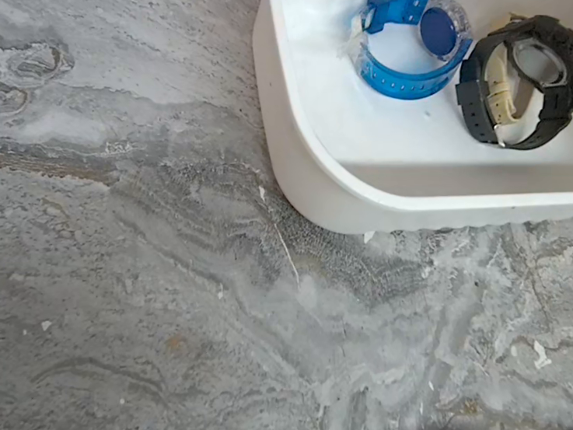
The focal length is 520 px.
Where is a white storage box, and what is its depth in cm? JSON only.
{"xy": [377, 162], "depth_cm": 29.4}
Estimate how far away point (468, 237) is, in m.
0.304
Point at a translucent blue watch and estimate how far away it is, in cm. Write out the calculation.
Position in the image: (424, 10)
Edge pixels: (351, 46), (470, 46)
Size in pixels = 470 - 351 = 119 px
Physical size ≈ 7.1 cm
Distance = focal length * physical size / size in pixels = 520 * 7.1 / 119 = 31.0 cm
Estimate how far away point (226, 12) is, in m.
0.304
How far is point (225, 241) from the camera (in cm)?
24.8
